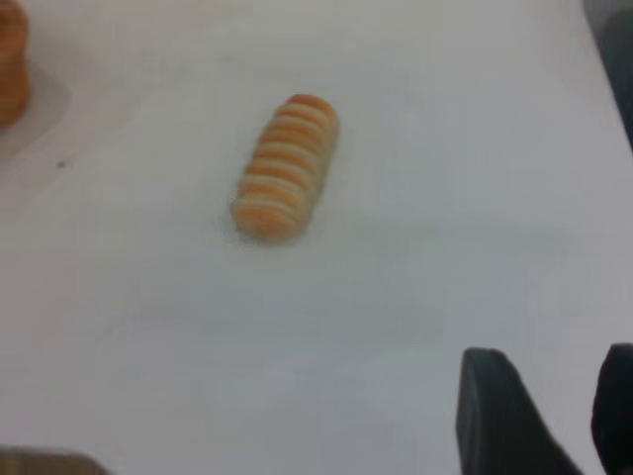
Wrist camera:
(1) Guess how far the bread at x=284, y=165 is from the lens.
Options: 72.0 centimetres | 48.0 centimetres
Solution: 48.0 centimetres
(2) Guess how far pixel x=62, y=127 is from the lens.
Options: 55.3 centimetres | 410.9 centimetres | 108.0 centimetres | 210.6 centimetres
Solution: 55.3 centimetres
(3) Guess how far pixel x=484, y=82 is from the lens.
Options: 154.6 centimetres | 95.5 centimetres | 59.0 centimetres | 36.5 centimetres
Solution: 59.0 centimetres
